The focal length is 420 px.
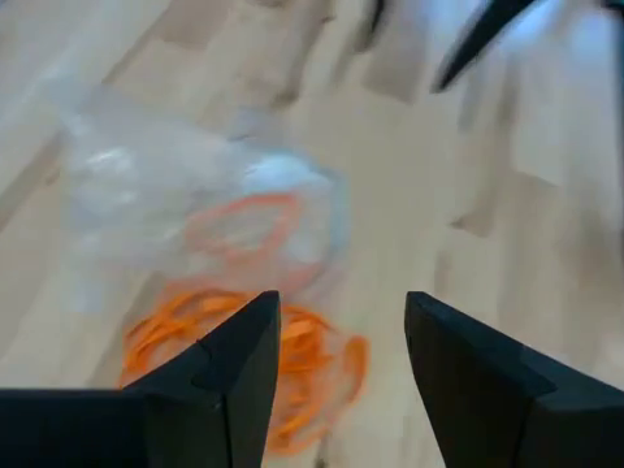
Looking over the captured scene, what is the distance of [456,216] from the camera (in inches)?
12.11

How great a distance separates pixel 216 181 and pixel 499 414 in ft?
0.813

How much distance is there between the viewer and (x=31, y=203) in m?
0.254

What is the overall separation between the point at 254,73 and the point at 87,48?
0.130 meters

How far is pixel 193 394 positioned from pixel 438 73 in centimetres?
38.0

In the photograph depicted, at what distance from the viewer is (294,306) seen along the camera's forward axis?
0.254 m

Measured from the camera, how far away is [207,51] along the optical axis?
1.115ft

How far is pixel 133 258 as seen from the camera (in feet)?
0.820

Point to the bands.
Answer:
[299,346]

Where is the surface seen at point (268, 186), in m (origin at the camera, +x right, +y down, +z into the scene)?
(-0.031, -0.033, 0.290)

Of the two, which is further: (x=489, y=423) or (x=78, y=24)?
(x=78, y=24)

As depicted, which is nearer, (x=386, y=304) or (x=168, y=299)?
(x=168, y=299)

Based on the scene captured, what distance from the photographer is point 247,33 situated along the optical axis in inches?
14.08

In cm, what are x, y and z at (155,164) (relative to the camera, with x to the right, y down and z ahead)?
(-10.7, -4.7, 28.2)

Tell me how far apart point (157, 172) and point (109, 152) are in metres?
0.036

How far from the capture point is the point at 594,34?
0.446m

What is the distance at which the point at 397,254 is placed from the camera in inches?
11.20

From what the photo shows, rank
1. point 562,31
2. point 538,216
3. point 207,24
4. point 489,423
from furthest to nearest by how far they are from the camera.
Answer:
point 562,31 → point 207,24 → point 538,216 → point 489,423
